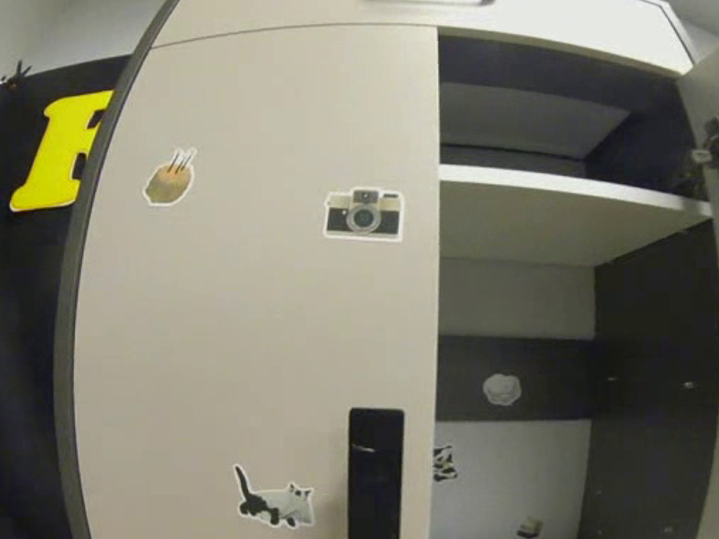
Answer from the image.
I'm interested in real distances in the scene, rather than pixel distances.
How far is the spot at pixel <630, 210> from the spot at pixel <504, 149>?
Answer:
The spot at pixel <630, 210> and the spot at pixel <504, 149> are 29.4 cm apart.
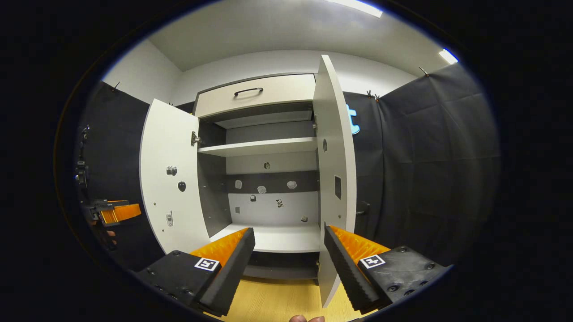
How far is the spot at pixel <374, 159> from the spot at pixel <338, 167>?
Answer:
The spot at pixel <374, 159> and the spot at pixel <338, 167> are 27.0 cm apart.
